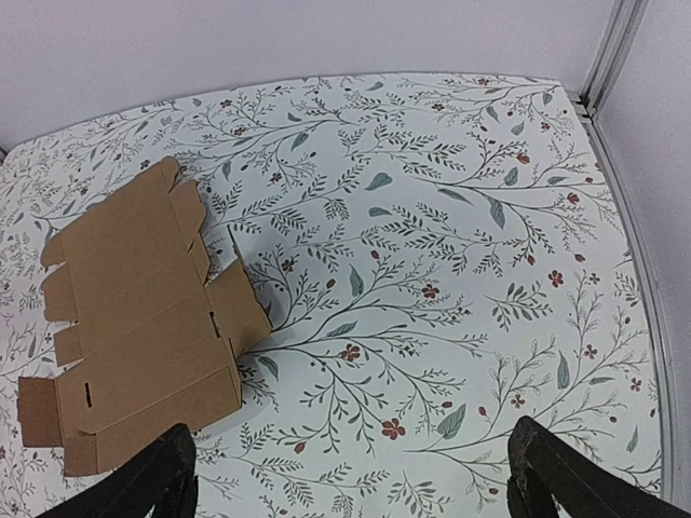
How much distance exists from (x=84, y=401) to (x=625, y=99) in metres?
0.766

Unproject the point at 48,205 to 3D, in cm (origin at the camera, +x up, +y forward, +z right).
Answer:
(8.3, 45.7, -48.5)

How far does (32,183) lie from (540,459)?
2.537 ft

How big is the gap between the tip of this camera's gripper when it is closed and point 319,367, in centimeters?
22.3

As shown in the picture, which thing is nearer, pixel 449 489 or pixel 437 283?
pixel 449 489

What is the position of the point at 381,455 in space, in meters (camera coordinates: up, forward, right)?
(-0.163, 0.271, 0.028)

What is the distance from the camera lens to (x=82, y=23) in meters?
0.368

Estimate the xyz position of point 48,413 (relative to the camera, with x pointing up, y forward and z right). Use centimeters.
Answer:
(-17.4, 28.8, -33.1)

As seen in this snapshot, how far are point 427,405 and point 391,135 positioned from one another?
299 millimetres

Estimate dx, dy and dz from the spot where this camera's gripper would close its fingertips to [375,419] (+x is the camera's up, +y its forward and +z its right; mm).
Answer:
(-82, 192, 22)

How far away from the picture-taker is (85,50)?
0.411 metres

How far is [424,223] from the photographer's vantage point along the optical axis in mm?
361

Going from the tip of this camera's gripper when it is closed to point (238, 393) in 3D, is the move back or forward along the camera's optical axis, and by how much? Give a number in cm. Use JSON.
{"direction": "forward", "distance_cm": 18.6}

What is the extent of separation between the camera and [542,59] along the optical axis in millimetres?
419

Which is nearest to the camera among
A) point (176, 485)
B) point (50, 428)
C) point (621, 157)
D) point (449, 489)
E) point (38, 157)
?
point (176, 485)

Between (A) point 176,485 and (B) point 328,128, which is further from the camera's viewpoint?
(B) point 328,128

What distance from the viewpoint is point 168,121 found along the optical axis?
1.609ft

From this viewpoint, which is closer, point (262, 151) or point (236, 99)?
point (262, 151)

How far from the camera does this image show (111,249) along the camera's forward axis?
0.386 m

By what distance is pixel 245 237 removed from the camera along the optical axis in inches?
14.89

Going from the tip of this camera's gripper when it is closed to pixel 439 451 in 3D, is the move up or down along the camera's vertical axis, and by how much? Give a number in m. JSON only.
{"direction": "down", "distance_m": 0.107}

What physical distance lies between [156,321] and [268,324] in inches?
5.37

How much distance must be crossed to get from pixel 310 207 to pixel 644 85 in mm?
452

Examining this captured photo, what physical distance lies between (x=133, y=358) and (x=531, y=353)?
38.6cm

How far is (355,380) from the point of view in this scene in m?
0.302

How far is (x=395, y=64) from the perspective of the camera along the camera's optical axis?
462mm

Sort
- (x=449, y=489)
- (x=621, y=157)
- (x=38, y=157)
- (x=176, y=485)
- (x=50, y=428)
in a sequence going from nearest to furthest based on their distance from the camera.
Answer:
(x=176, y=485) < (x=449, y=489) < (x=50, y=428) < (x=621, y=157) < (x=38, y=157)
